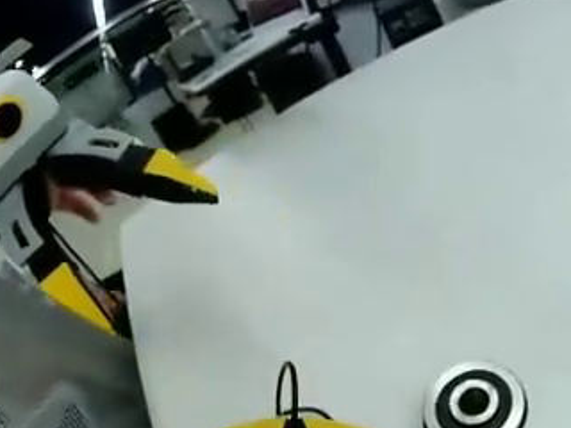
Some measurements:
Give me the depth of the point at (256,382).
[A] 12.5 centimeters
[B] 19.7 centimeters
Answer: [B]
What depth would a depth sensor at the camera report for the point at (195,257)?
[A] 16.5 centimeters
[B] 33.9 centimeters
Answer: [B]
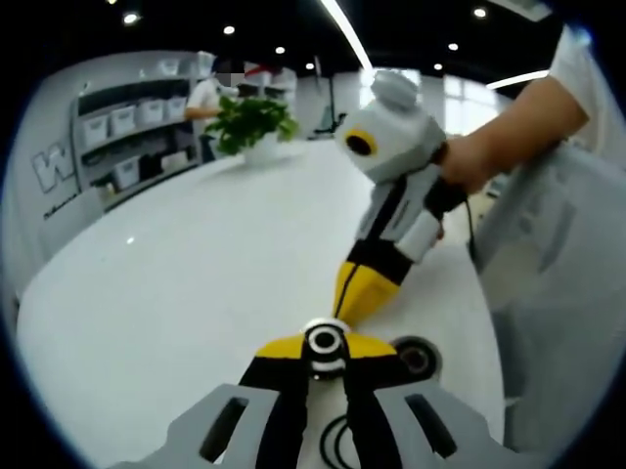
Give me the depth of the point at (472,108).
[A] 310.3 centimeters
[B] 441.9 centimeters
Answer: [A]
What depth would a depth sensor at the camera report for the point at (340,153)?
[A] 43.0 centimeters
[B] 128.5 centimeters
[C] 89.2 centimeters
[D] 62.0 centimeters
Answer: [C]
